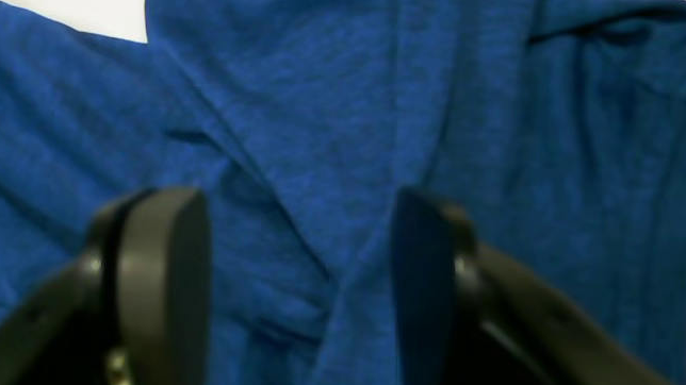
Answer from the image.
The spot at pixel [525, 169] vs the spot at pixel [280, 6]: is the first one farther from the camera? (Y/N) N
Is the spot at pixel [175, 314] more distant from the camera than 0.04 meters? (Y/N) Y
Find the distance between the spot at pixel [598, 89] and the camera. (in m) 0.204 meters
Which has more distance from the camera: the spot at pixel [543, 355] or the spot at pixel [344, 76]? the spot at pixel [344, 76]
How far is the spot at pixel [175, 314] away from the spot at pixel [325, 277] in m? 0.117 meters
I'm checking: the spot at pixel [325, 277] further than 0.46 meters from the camera? (Y/N) N
